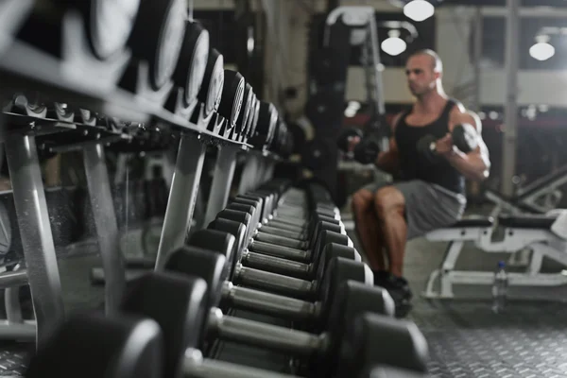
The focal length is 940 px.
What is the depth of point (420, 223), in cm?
377.3
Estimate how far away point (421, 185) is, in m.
3.750
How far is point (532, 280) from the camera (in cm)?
391.5
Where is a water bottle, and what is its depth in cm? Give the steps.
Position in the image: (500, 288)
Edges: (497, 313), (502, 261)
Apparent size = √((502 − 497)² + (313 − 261)²) = 52 px
Real size ≈ 21.4 cm
Depth = focal length × real size / apparent size = 940 × 21.4 / 52 = 386.8 cm
